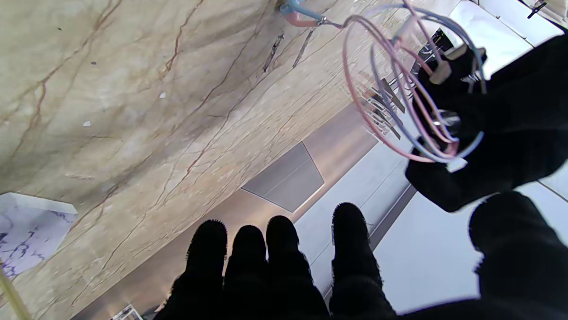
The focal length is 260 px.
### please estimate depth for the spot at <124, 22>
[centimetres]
The camera is 13.1 cm from the spot at <124, 22>.

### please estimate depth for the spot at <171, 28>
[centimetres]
The camera is 15.4 cm from the spot at <171, 28>.

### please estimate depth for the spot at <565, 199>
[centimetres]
The camera is 89.3 cm from the spot at <565, 199>.

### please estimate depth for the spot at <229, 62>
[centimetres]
The camera is 21.5 cm from the spot at <229, 62>.

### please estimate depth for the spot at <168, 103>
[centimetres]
The camera is 19.9 cm from the spot at <168, 103>.

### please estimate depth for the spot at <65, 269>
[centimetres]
The camera is 26.9 cm from the spot at <65, 269>.

